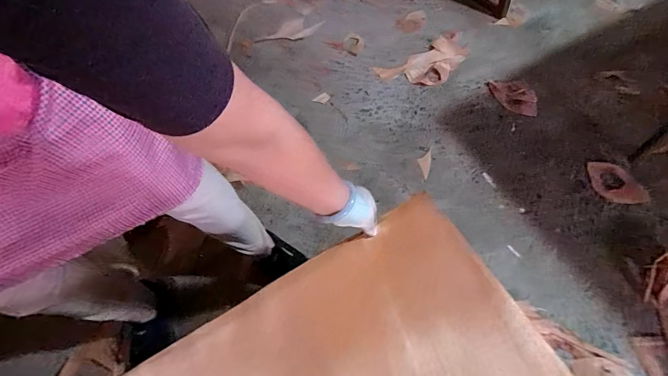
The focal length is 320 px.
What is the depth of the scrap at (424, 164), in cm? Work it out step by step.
Edges: (426, 152), (426, 180)
Actual span ≈ 9.5 cm
Apparent span = 180 − 152 = 28 px
Distance from the camera = focal length × actual span / apparent span = 320 × 9.5 / 28 = 108.6 cm
